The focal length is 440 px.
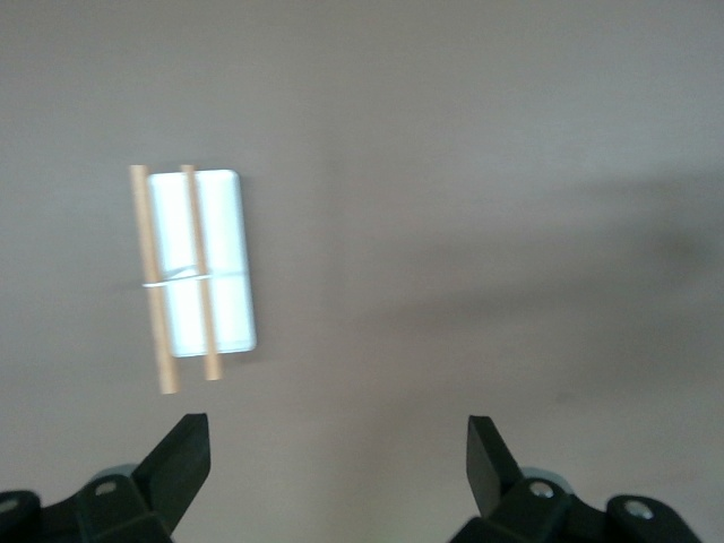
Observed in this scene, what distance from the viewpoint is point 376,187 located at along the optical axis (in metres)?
0.592

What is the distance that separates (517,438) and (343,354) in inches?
11.87

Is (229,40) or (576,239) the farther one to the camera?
(576,239)

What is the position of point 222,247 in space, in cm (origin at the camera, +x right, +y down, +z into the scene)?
(-18.8, -3.8, 57.5)

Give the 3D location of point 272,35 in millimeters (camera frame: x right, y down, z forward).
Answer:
(-118, -305, 551)

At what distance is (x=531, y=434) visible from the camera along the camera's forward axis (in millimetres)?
669

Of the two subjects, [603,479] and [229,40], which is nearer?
[229,40]

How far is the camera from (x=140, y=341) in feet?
1.923

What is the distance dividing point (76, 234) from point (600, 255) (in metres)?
0.722

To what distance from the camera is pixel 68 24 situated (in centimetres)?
52.5

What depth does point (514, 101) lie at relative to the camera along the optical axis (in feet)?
1.955

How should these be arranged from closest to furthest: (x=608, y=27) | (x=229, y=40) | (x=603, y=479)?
1. (x=229, y=40)
2. (x=608, y=27)
3. (x=603, y=479)

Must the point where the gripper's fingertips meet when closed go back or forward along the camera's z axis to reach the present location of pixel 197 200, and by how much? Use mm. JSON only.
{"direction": "forward", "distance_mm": 308}

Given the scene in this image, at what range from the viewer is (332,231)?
59.3 cm

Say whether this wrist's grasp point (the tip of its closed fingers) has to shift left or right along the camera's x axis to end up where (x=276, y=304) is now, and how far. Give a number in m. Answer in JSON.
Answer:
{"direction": "left", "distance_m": 0.111}

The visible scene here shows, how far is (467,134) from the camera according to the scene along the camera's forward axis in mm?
595

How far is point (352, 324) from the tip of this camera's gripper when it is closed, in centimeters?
45.0

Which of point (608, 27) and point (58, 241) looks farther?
point (608, 27)

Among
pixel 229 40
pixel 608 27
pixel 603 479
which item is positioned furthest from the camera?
pixel 603 479

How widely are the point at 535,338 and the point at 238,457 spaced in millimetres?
466

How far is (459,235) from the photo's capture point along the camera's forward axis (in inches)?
24.16

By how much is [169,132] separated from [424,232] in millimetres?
357

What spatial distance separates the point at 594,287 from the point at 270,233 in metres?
0.476

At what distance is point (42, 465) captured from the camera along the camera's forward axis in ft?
1.951

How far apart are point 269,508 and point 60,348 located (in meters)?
0.365

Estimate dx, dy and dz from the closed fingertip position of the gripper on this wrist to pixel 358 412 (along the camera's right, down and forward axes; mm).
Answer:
(-1, 134, 469)

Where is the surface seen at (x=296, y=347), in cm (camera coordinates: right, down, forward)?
(-9.5, 9.9, 61.0)
